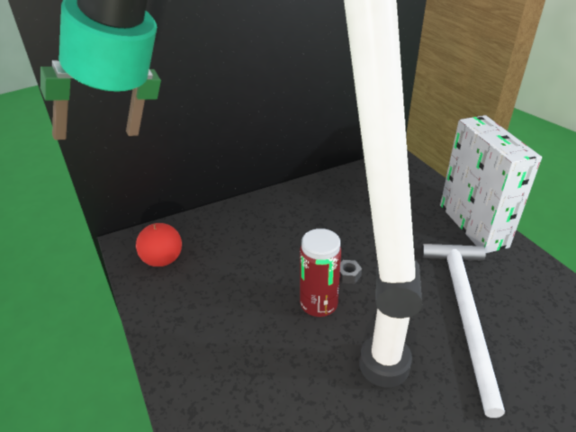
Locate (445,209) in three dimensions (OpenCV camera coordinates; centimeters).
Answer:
(33.0, -1.4, 101.5)

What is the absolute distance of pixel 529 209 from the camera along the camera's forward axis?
230.2cm

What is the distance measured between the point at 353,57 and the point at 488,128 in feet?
1.762

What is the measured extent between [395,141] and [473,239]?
1.773 ft

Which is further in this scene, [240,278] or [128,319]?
[240,278]

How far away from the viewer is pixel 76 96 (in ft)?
2.677

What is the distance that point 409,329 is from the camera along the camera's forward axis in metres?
0.780

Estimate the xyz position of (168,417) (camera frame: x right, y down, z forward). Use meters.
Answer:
(-0.164, 0.277, 0.670)

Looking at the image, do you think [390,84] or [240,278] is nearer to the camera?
[390,84]

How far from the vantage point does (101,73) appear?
1.476 ft

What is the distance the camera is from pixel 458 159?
0.936m

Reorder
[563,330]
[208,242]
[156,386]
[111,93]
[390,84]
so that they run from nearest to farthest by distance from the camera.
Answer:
1. [390,84]
2. [156,386]
3. [563,330]
4. [111,93]
5. [208,242]

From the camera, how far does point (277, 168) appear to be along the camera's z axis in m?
1.098

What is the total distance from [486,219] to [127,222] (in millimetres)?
701

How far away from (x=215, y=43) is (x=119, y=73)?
45.4 cm

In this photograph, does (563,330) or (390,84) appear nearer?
(390,84)

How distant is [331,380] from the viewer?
0.711m

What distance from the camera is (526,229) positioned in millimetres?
2184

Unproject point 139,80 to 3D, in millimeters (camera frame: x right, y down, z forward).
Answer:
(-147, -133, 478)

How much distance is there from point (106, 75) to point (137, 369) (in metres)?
0.460

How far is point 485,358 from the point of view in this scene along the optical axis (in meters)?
0.705

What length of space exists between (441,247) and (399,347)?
0.287 m

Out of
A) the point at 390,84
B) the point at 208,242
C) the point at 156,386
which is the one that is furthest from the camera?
the point at 208,242
